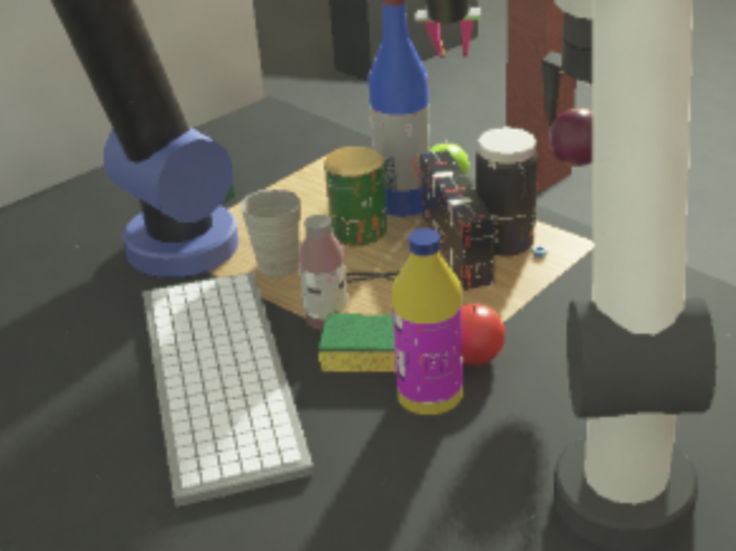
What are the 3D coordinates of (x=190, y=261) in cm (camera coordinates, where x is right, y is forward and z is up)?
(-21.2, 136.9, 1.7)

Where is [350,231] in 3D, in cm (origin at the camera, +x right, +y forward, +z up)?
(-2.1, 140.3, 5.6)

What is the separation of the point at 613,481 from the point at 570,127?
435mm

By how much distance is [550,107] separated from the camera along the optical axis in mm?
1230

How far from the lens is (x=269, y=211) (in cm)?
137.9

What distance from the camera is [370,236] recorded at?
1409 mm

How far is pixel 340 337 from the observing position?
1.203 metres

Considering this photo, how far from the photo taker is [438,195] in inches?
53.50

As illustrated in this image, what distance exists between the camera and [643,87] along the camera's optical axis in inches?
32.39

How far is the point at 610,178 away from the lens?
0.855m

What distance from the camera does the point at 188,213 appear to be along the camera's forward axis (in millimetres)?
1345

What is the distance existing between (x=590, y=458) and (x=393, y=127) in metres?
0.584

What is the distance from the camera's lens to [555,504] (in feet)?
3.315

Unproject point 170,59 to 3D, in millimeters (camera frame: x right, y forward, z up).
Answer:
(-291, 1697, 324)
